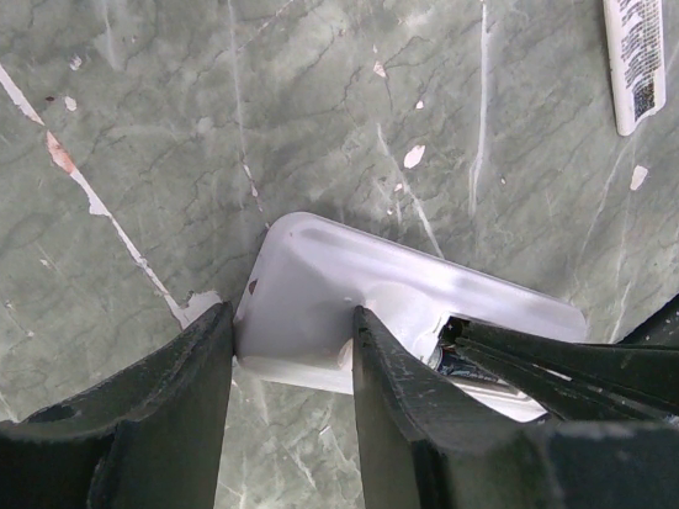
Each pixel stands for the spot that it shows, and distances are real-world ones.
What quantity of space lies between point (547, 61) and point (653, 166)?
7.5cm

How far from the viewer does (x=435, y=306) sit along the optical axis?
160 millimetres

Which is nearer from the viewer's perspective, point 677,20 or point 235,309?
point 235,309

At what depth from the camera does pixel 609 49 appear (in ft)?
0.608

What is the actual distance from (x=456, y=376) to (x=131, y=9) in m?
0.140

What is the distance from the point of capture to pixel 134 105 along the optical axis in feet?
0.413

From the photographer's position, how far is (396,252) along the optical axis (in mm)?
154

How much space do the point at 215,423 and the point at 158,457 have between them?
4.1 cm

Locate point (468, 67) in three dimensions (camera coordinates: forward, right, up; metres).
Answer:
(0.163, 0.039, 0.057)

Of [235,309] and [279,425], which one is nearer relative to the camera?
[235,309]

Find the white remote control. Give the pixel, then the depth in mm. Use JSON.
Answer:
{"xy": [349, 279], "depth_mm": 146}

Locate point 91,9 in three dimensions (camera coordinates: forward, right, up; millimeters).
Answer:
(116, -55, 55)

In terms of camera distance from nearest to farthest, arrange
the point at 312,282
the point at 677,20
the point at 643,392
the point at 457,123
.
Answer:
the point at 643,392 < the point at 312,282 < the point at 457,123 < the point at 677,20

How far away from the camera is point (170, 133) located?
0.132m

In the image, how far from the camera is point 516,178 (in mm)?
186

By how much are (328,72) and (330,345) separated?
0.249 feet

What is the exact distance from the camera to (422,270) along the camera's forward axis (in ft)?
0.517

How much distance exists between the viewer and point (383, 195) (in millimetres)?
165
